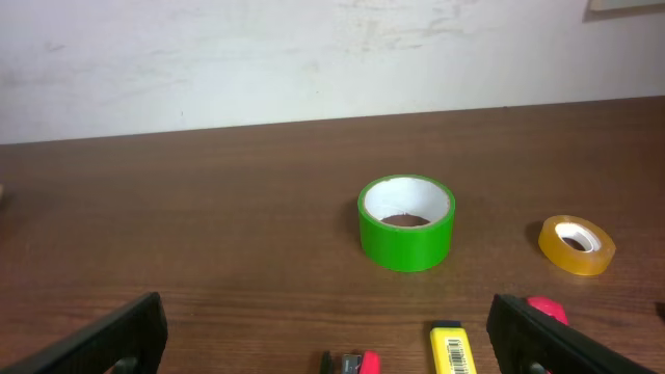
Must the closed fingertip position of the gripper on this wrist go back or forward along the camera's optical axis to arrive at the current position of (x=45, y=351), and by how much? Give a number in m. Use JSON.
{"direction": "back", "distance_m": 0.033}

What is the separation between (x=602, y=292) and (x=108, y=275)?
18.06 inches

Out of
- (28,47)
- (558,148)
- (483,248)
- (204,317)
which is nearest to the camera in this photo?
(204,317)

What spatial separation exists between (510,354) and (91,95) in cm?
76.6

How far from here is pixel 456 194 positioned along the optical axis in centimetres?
39.6

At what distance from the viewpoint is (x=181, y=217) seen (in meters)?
0.420

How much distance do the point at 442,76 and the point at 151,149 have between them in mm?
523

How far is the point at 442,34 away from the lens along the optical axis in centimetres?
52.8

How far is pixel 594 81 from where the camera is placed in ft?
1.810

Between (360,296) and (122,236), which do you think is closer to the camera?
(360,296)

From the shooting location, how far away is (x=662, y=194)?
35.7cm

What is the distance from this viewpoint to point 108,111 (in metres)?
0.647

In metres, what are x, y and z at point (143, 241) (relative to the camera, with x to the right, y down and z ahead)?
(-0.216, 0.065, 0.389)

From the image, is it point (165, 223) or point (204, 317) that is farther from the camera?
point (165, 223)

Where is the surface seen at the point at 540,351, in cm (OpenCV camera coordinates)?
(4.6, 3.6, 7.3)

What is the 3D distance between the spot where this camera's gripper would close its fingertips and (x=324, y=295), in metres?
0.213

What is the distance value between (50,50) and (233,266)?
1.852ft

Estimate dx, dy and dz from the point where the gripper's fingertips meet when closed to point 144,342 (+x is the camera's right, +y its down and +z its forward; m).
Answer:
(-0.046, 0.004, -0.011)

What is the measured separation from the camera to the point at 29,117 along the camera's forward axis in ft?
2.195

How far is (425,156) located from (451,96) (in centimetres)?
17.5

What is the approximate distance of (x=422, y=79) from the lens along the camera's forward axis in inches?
22.45

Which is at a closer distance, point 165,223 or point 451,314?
point 451,314

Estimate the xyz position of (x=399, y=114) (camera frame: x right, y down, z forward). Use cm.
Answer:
(12.5, -12.6, 60.0)

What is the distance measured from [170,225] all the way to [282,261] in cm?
16.3

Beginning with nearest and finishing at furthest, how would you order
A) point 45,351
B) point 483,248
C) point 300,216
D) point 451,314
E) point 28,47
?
point 45,351, point 451,314, point 483,248, point 300,216, point 28,47

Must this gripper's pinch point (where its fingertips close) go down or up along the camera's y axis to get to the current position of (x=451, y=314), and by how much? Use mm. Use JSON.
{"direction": "down", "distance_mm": 68}

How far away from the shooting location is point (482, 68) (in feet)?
1.812
